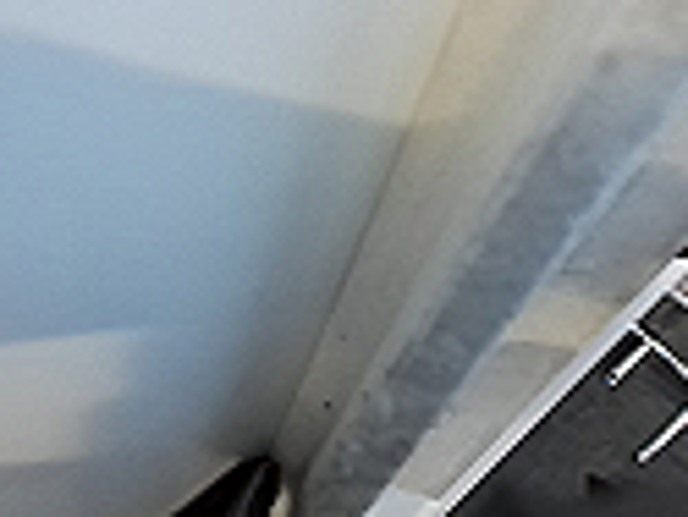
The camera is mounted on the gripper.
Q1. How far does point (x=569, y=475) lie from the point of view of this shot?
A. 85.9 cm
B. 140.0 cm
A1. B. 140.0 cm

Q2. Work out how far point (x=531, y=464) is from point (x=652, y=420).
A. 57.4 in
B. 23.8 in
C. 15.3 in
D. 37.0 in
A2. B. 23.8 in

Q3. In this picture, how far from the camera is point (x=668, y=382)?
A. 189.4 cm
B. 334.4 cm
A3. A. 189.4 cm

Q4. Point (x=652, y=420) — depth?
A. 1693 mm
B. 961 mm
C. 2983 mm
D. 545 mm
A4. A. 1693 mm

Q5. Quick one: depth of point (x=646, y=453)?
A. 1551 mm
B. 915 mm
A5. A. 1551 mm

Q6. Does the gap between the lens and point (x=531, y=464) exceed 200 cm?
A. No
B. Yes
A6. A. No

